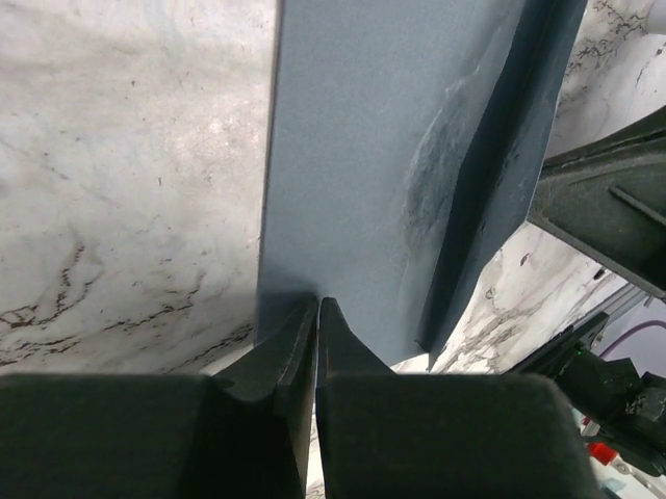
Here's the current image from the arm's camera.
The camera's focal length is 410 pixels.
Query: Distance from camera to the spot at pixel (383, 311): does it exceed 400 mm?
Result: no
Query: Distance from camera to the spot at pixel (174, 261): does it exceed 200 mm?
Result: no
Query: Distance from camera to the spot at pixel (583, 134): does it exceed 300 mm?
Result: no
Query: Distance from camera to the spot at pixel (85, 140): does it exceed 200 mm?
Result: no
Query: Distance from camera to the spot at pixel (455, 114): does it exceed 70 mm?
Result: yes
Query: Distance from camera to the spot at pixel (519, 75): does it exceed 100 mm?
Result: yes
